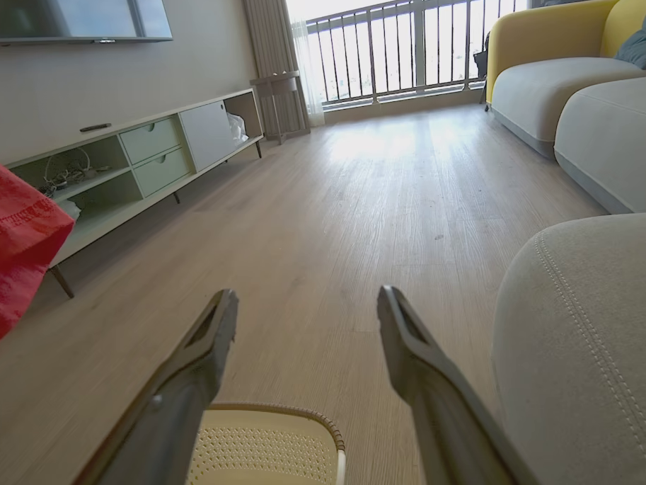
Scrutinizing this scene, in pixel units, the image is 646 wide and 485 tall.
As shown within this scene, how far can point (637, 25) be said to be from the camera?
5.354ft

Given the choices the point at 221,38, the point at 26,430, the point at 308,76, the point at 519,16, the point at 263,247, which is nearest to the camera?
the point at 26,430

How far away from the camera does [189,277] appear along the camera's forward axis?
1.193 meters

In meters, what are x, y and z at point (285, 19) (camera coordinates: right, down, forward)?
(-0.312, -1.864, 2.885)

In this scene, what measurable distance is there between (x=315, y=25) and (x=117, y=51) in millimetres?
1977

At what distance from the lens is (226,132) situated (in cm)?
210.2

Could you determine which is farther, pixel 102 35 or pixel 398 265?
pixel 102 35

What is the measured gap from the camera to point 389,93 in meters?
3.313

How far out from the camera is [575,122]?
1200 millimetres

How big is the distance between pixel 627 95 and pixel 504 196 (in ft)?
1.496

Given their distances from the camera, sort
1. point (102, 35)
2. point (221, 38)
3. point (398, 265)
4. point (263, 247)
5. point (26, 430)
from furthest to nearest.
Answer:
1. point (221, 38)
2. point (102, 35)
3. point (263, 247)
4. point (398, 265)
5. point (26, 430)

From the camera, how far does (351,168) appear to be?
1978 millimetres

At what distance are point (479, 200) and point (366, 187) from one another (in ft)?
1.706

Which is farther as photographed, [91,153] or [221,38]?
[221,38]

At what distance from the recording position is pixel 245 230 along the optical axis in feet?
4.840

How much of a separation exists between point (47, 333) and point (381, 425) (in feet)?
3.448

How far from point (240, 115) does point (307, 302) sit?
186.4 centimetres

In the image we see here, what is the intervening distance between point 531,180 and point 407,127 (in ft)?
4.505

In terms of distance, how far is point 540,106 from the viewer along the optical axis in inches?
58.57

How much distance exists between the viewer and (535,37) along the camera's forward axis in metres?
2.107

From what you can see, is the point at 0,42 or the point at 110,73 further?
the point at 110,73

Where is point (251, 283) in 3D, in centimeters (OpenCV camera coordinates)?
(-22.5, 13.0, 109.4)

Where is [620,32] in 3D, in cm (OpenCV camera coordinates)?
(149.6, -105.6, 176.1)
